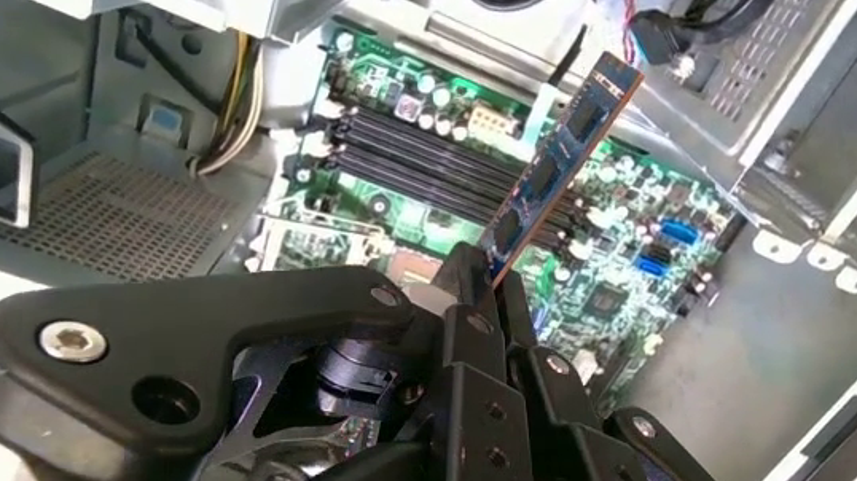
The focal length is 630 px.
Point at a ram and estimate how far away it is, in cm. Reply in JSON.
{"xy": [559, 166], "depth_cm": 14.7}
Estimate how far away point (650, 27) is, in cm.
26.5
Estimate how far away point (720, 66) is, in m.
0.24
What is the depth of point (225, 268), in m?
0.29
